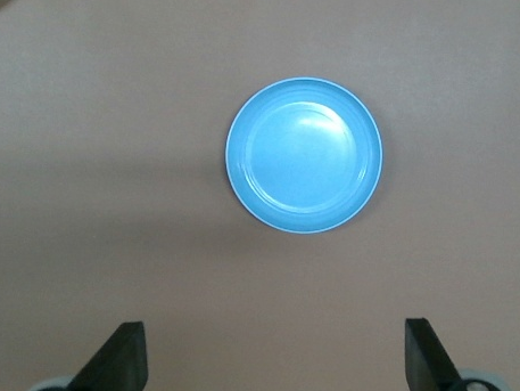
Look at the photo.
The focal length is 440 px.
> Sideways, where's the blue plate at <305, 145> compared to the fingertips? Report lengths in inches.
right by 0.5 in
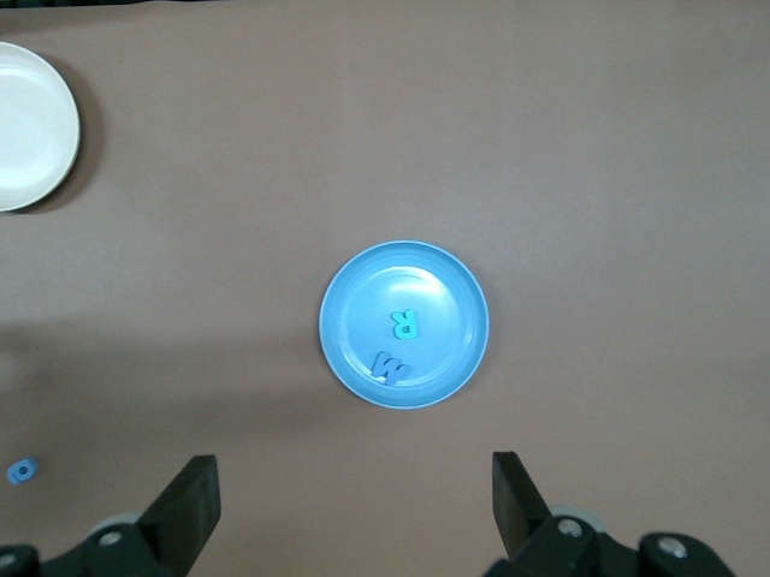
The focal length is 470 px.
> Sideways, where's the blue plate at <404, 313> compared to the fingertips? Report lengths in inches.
right by 1.4 in
